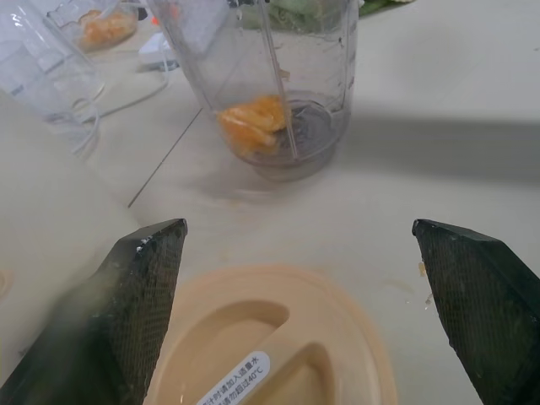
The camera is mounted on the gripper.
closest between the point at column 305, row 39 and the point at column 293, row 353:
The point at column 293, row 353
camera range to the point at column 177, row 22:
16.9 centimetres
which nearer the point at column 170, row 130 or the point at column 499, row 264:
The point at column 499, row 264
estimated depth of the point at column 245, row 349:
16.5 centimetres
